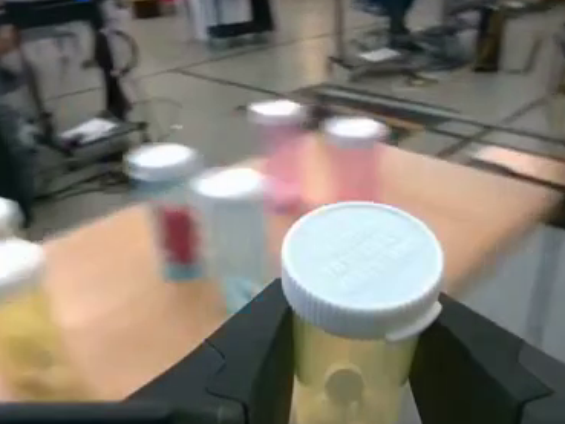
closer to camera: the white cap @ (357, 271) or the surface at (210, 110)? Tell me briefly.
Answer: the white cap @ (357, 271)
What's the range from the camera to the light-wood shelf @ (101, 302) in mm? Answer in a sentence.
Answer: I'd estimate 239 mm.
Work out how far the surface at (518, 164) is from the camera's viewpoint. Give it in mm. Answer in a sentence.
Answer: Its depth is about 649 mm.
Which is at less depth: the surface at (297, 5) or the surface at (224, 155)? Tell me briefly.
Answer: The surface at (224, 155), it seems.
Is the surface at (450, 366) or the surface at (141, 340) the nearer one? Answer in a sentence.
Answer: That would be the surface at (450, 366).
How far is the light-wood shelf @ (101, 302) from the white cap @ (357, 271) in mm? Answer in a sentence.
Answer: That's roughly 191 mm.
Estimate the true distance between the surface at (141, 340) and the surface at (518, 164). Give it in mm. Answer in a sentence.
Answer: My estimate is 588 mm.
